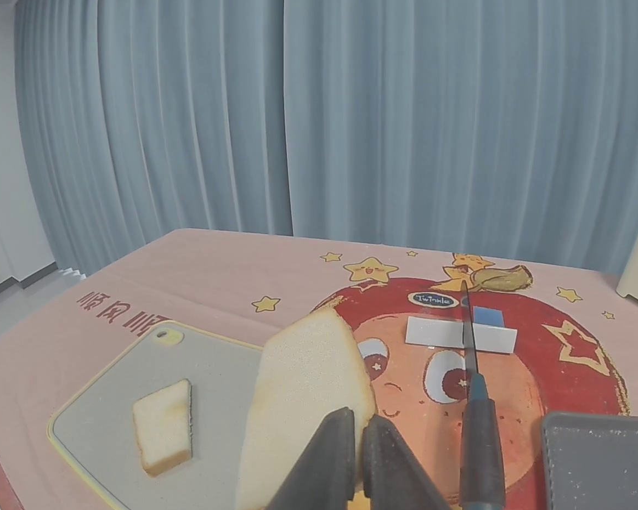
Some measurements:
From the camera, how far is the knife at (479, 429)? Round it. It's roughly 13 centimeters from the lens.
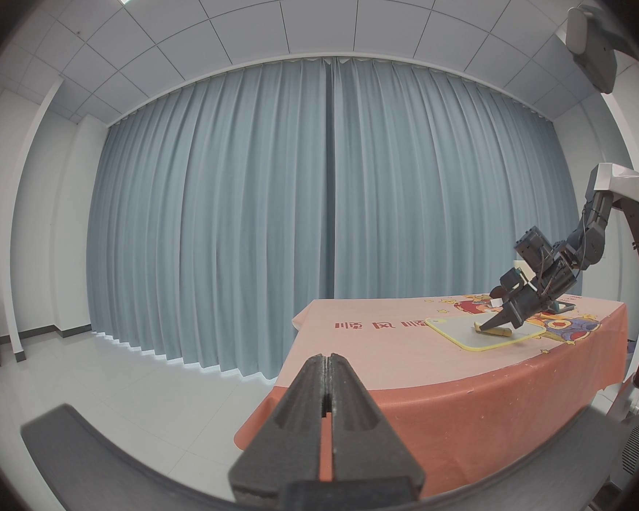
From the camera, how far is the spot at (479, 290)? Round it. It's roughly 119 centimeters from the lens.
